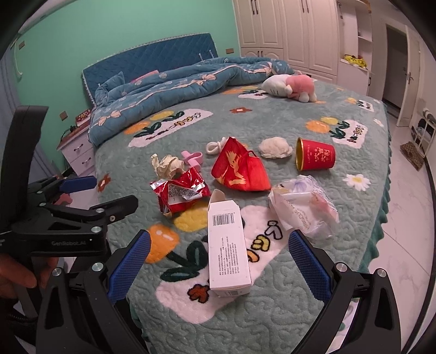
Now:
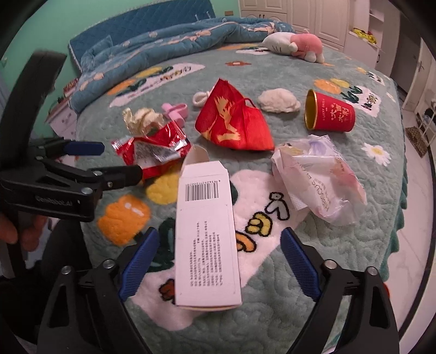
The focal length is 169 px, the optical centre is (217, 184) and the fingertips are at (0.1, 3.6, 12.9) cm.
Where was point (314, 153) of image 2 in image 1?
[297, 191]
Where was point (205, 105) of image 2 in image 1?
[219, 156]
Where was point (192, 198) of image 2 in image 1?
[217, 223]
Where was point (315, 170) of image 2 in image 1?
[298, 202]
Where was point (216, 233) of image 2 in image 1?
[234, 243]
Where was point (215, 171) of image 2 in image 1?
[231, 207]
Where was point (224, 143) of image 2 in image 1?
[234, 186]
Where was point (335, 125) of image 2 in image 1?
[318, 165]
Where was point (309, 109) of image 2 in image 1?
[298, 153]
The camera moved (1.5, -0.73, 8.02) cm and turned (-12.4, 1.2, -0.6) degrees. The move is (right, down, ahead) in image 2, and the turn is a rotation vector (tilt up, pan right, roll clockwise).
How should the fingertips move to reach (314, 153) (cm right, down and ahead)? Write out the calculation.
In image 1: (297, 191)
Lens distortion: too large to triangulate
Depth by eye: about 14.7 cm
Right of the camera: about 9.7 cm
Down from the camera: about -3.1 cm
From the fingertips = (right, down, depth) - fingertips = (9.7, -3.1, 14.7) - (0.1, 3.6, 12.9) = (9.6, -6.7, 1.8) cm
Between the fingers? no
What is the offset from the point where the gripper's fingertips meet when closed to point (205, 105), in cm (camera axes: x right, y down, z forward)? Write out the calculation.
In image 1: (219, 156)
Lens distortion: too large to triangulate
Depth by eye: about 21.7 cm
Right of the camera: about -1.6 cm
Down from the camera: about -11.1 cm
From the fingertips = (right, down, depth) - fingertips = (-1.6, -11.1, 21.7) - (0.1, 3.6, 12.9) = (-1.7, -14.7, 8.8) cm
Between the fingers? no
